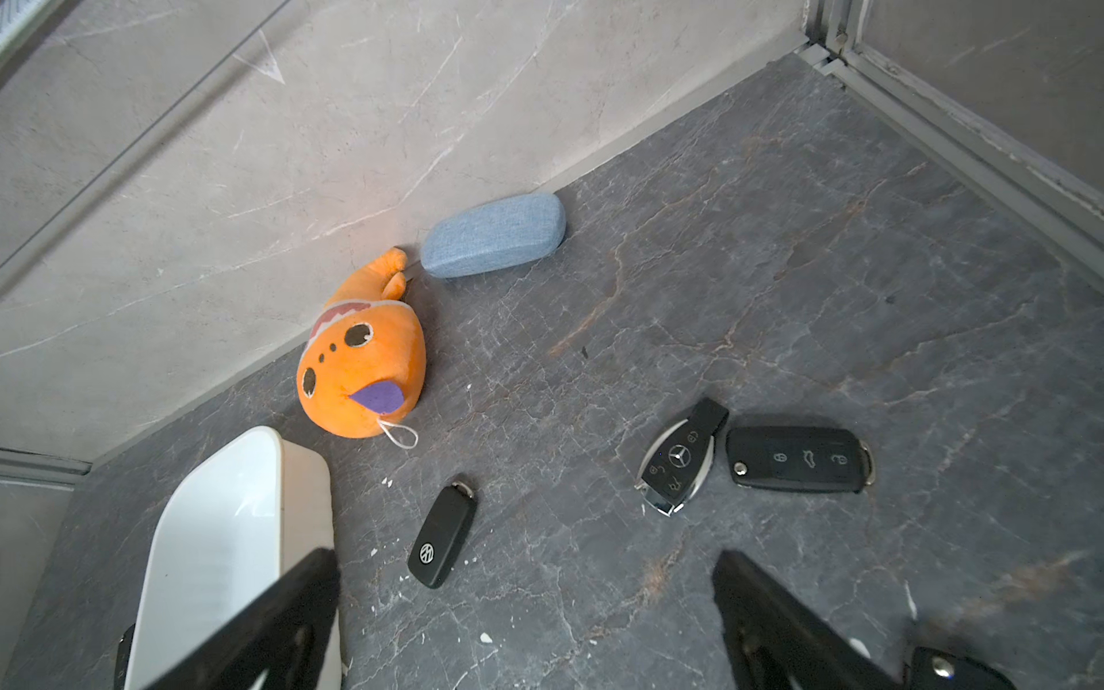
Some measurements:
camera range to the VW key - 11 inches
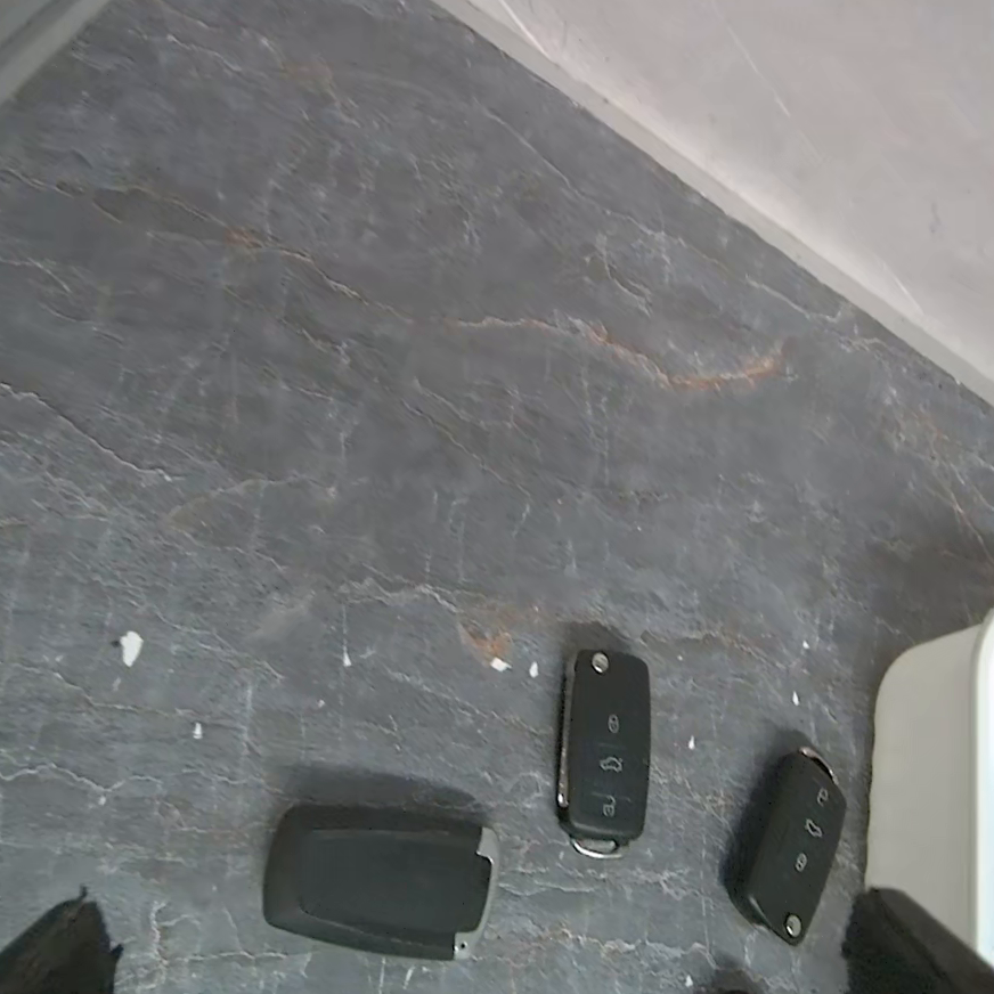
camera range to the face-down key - 10 inches
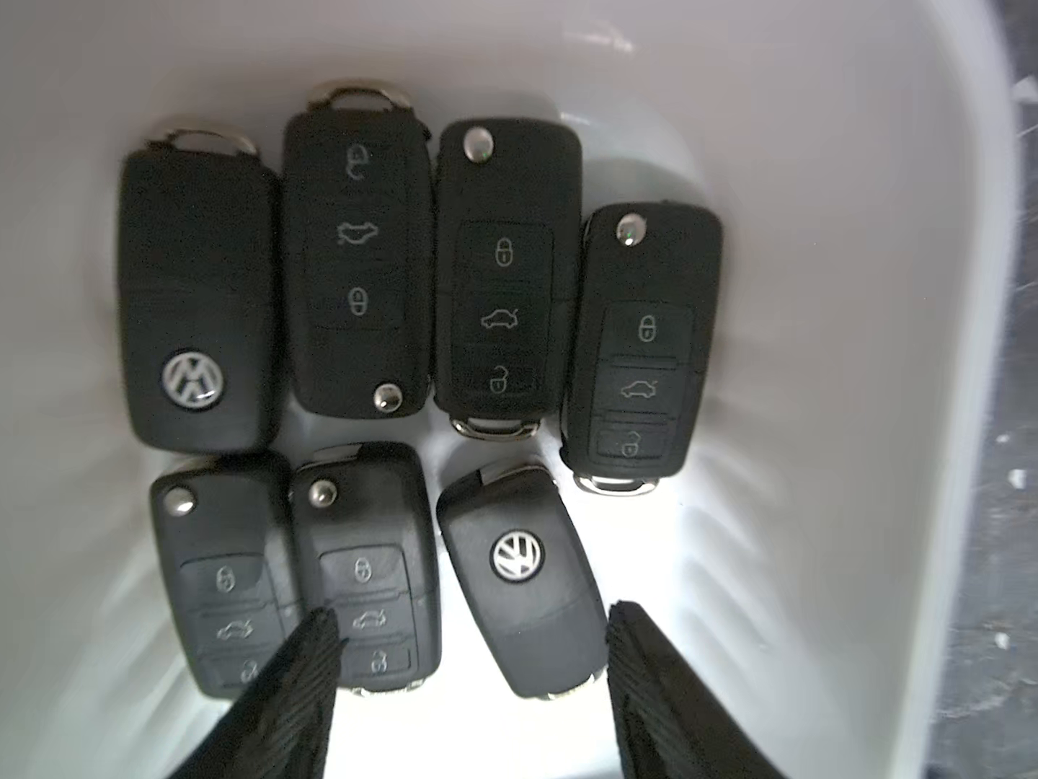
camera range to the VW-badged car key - 5 inches
